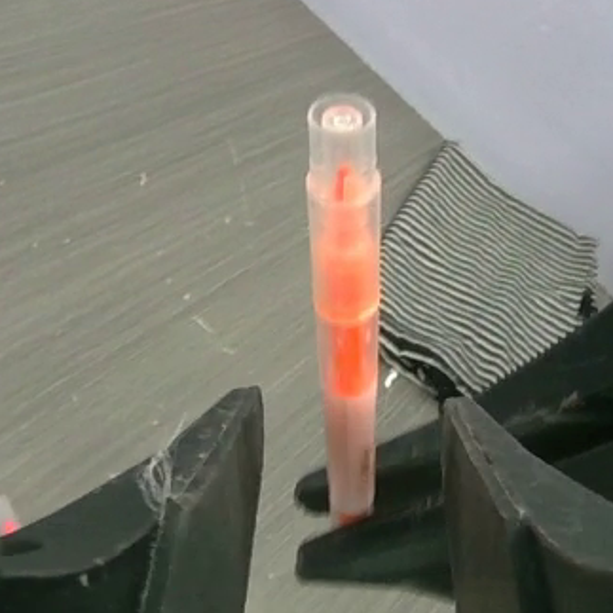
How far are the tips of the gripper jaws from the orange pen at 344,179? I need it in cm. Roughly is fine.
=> 6
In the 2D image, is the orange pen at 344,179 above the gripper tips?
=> yes
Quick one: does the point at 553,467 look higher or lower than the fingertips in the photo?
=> lower
